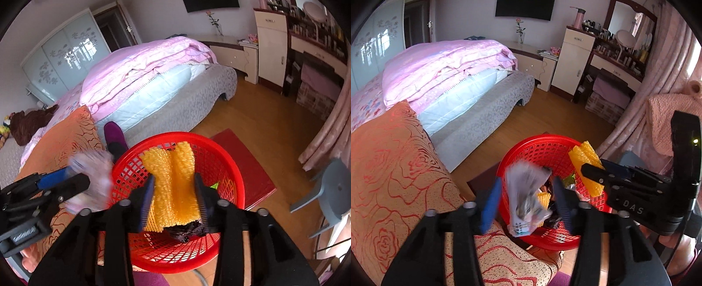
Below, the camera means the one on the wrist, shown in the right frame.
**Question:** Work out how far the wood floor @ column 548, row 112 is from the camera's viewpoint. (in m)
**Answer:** About 1.190 m.

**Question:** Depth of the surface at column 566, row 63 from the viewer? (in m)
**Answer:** About 1.100 m.

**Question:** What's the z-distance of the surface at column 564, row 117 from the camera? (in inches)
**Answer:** About 46.7 in.

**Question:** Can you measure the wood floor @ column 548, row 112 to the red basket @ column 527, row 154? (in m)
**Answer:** About 1.007 m.

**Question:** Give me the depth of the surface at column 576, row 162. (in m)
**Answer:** About 0.183 m.

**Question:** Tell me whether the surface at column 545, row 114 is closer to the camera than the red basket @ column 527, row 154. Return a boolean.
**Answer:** False

